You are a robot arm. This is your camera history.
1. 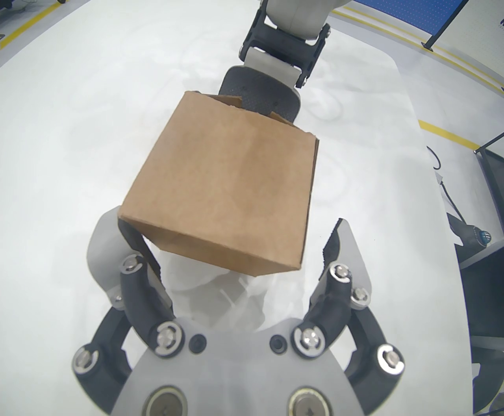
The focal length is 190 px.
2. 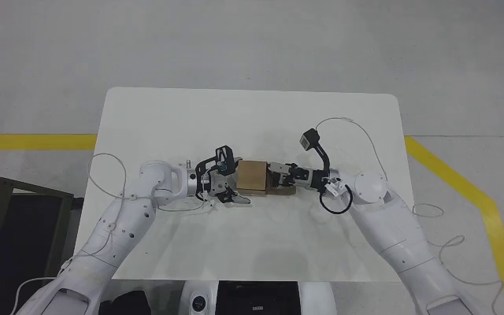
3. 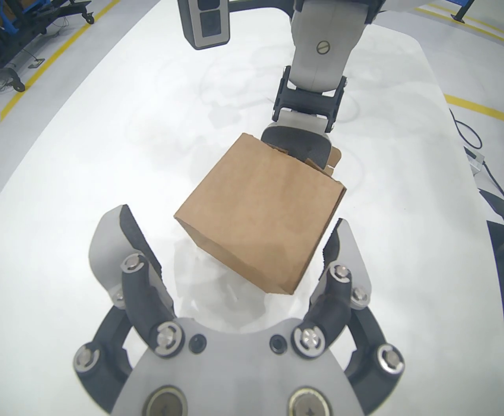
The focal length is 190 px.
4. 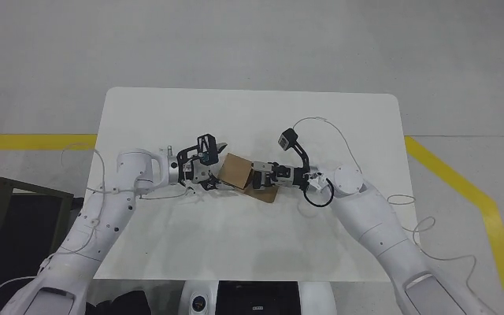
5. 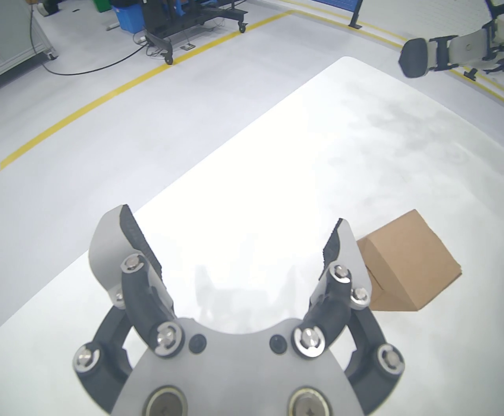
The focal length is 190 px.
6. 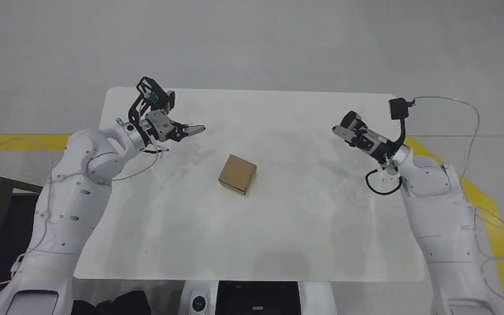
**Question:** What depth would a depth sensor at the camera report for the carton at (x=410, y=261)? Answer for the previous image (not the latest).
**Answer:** 7.2 inches

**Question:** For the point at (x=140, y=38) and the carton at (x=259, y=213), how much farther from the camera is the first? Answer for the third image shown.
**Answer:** 8.2 inches

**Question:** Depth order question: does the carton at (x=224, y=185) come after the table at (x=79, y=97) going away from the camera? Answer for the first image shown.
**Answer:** No

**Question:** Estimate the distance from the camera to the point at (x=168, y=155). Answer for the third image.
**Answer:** 8.9 inches

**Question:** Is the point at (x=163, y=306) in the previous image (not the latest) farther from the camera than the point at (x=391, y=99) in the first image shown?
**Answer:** No

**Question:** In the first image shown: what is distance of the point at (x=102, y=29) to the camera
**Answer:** 9.5 inches

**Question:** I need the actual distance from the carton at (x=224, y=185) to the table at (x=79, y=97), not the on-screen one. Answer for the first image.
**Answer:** 8.9 inches

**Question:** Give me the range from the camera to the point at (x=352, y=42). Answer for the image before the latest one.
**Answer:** 75.2 inches

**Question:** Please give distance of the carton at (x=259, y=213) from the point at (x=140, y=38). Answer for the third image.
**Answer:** 16.8 inches

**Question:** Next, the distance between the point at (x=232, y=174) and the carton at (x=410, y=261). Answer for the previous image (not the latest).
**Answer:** 10.1 inches

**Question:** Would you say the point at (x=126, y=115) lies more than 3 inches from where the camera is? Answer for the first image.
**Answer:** Yes

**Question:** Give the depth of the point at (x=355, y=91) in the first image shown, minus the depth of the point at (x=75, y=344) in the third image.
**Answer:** 5.9 inches

